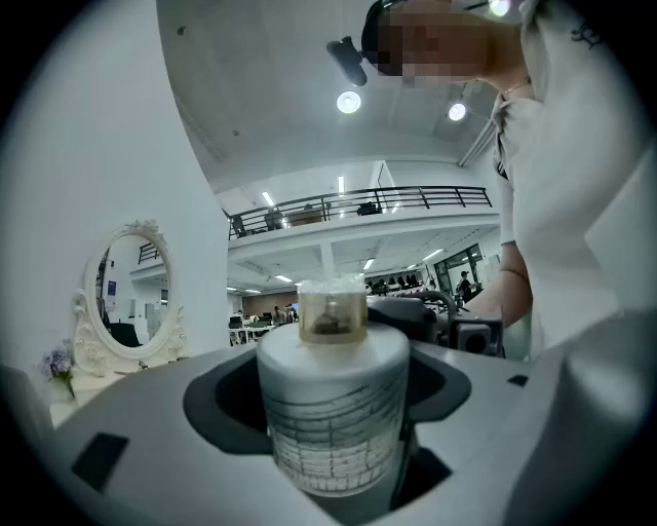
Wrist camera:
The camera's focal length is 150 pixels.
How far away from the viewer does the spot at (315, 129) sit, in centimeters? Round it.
320 centimeters from the camera.
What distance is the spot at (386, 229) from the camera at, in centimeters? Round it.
Depth: 321 centimeters.
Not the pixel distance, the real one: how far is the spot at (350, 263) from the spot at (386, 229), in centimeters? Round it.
Estimated: 183 centimeters.
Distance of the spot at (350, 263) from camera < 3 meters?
nope
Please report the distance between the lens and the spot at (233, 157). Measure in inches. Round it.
The spot at (233, 157) sits about 135 inches away.
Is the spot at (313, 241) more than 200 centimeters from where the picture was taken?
yep
